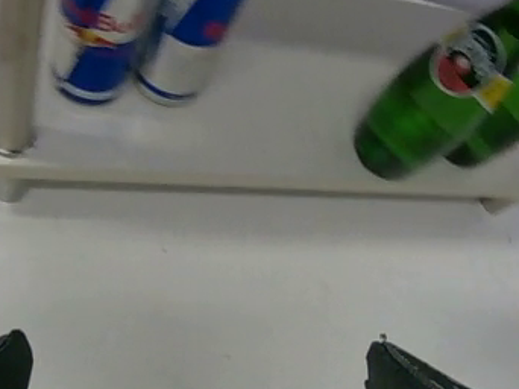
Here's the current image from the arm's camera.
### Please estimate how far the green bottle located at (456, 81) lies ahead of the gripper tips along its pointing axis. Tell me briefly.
Something like 25.9 centimetres.

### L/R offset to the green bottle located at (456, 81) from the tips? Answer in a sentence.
It comes to 15.3 centimetres to the right.

